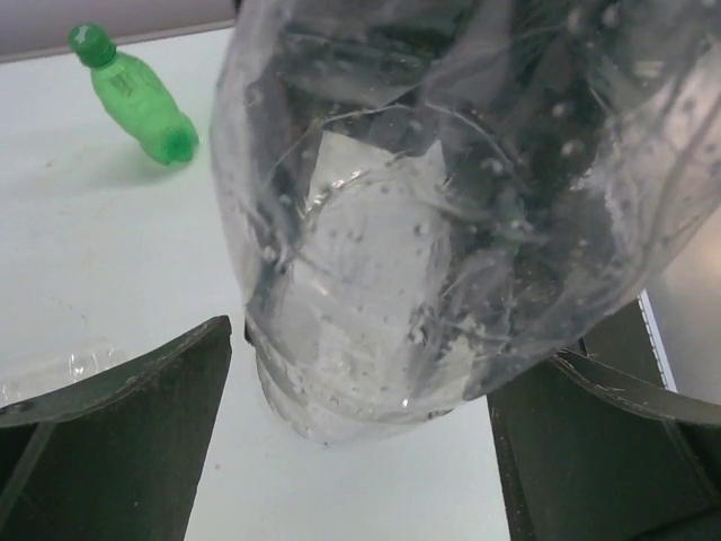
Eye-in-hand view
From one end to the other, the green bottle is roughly 6.3 in.
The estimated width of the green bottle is 2.3 in.
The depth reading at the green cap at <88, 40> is 14.2 in.
